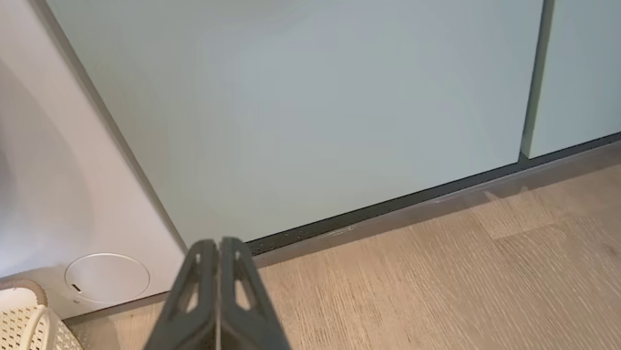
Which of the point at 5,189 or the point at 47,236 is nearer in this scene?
the point at 5,189

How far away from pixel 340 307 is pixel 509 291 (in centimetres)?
19.4

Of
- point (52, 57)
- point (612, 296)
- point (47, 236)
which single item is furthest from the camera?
point (612, 296)

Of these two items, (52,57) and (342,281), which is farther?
(342,281)

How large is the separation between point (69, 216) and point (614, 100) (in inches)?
24.33

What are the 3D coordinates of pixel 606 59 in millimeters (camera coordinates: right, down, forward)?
(294, -115, 510)

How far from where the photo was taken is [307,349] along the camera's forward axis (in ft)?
1.774

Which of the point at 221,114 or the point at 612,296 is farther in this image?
the point at 612,296

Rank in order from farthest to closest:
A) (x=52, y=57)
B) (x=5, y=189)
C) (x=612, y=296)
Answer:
(x=612, y=296) > (x=5, y=189) > (x=52, y=57)

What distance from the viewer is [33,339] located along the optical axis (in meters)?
0.443

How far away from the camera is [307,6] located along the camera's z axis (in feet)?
1.298

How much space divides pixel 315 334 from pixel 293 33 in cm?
35.4

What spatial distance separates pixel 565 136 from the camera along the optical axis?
572mm

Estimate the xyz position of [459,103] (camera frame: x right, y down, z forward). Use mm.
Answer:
(151, -73, 506)

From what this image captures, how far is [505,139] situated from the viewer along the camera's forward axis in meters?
0.555

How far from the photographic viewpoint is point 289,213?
55.7 cm

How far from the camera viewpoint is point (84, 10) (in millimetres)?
339

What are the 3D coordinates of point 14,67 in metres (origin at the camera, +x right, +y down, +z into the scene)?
(-0.254, -0.095, 0.347)

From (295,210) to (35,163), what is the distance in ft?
0.991

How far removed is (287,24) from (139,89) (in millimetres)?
146

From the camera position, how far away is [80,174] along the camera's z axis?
0.435 m

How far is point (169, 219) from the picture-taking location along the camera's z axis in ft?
1.717

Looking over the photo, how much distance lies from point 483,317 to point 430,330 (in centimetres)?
6.0
